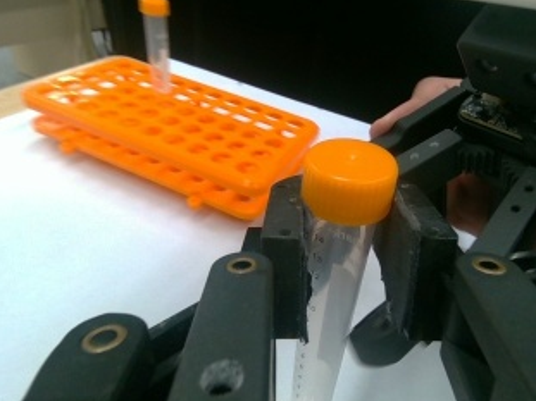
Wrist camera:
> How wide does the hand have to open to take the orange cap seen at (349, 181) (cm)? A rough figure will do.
2
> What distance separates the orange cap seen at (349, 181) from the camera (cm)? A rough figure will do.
9
